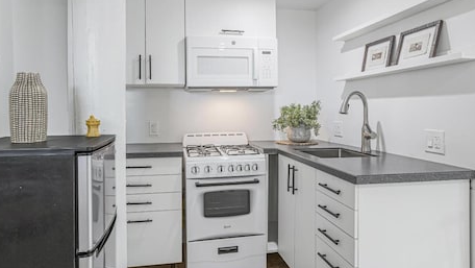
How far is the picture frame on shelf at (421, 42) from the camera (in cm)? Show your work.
Edges: (395, 64), (442, 20)
Real size ≈ 38.3 cm
Size in pixels = sqrt((442 - 395)^2 + (64 - 20)^2) = 64 px
Focal length ≈ 330 px
Depth = focal length * real size / size in pixels = 330 * 38.3 / 64 = 197.5 cm
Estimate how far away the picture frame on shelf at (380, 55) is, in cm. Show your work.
Edges: (394, 35), (362, 71)
Real size ≈ 34.5 cm
Size in pixels = sqrt((394 - 362)^2 + (71 - 35)^2) = 48 px
Depth = focal length * real size / size in pixels = 330 * 34.5 / 48 = 237.2 cm
